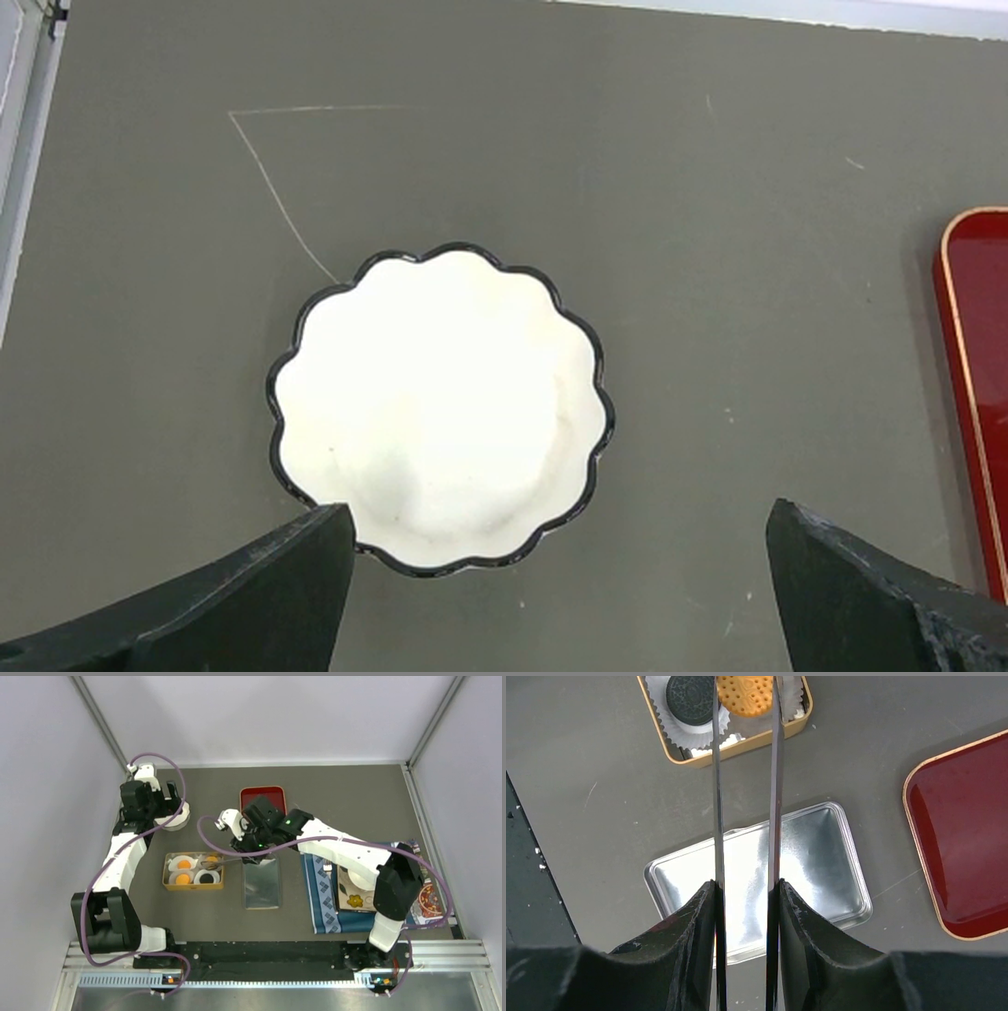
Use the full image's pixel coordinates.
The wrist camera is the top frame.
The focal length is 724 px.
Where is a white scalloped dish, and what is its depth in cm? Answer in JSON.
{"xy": [439, 429], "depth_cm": 32.3}
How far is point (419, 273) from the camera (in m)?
0.314
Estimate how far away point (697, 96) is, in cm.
39.7
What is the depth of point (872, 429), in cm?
35.8
